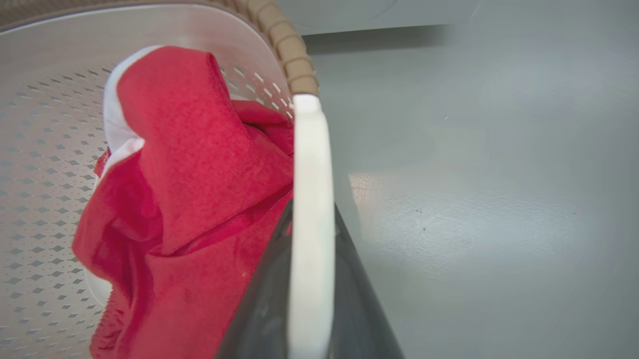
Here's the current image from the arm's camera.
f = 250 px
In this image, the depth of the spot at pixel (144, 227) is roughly 15.1 cm.
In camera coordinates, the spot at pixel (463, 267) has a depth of 19.8 cm.
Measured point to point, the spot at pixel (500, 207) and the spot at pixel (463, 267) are 5.7 cm apart.
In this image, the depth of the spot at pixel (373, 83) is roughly 22.8 cm.
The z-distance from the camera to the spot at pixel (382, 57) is 22.9 cm.
